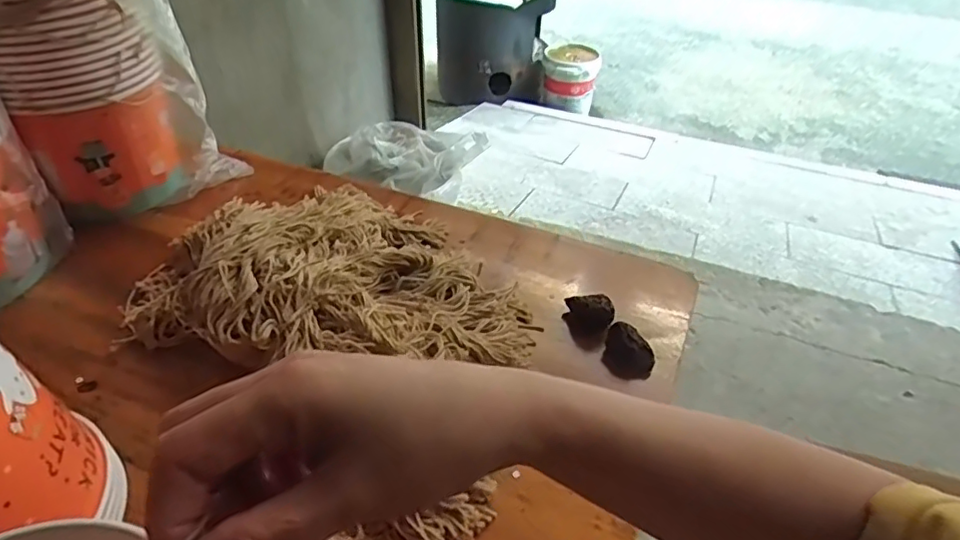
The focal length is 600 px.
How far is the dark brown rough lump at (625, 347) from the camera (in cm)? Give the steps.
Opposite edges: (625, 322), (625, 379)
True span: about 4.7 cm
Span in pixels = 379 - 322 = 57 px
Distance = focal length * true span / span in pixels = 600 * 4.7 / 57 = 49.5 cm
